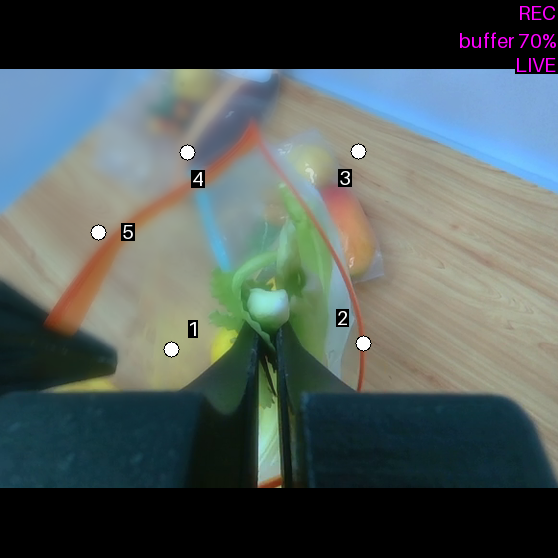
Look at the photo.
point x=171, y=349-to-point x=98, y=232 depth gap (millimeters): 88
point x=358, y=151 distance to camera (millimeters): 492
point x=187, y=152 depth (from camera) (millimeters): 509
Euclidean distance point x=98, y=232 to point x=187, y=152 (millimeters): 169
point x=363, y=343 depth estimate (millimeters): 388
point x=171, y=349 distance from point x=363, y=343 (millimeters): 216
